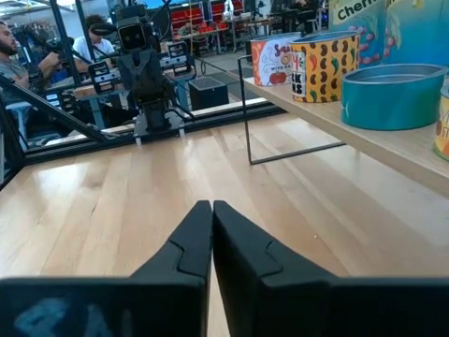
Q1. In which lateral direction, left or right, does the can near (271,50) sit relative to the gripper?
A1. Right.

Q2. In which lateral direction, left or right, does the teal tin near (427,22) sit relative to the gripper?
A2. Right.

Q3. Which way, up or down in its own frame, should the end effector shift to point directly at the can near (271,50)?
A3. Up.

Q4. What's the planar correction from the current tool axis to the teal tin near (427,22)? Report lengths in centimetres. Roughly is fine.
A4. 22 centimetres right, 8 centimetres up.

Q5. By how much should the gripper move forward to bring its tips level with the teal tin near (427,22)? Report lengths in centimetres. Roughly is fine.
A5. 21 centimetres forward.

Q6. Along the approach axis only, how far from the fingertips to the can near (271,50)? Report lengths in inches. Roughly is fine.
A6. Approx. 12 inches.

